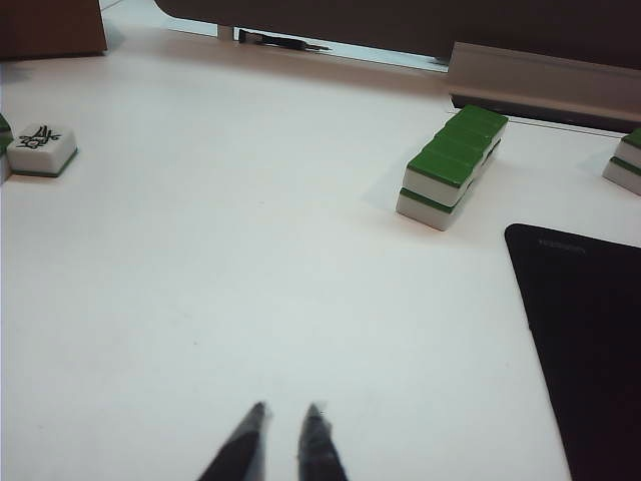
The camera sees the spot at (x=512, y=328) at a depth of 28.7 cm.
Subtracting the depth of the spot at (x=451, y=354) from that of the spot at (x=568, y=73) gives 36.2 cm.
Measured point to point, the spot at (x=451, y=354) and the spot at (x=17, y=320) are 23.9 cm apart.
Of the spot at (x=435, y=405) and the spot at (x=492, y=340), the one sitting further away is the spot at (x=492, y=340).
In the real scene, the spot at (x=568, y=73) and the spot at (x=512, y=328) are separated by 49.1 cm, point to point.
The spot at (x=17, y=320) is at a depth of 24.4 cm.
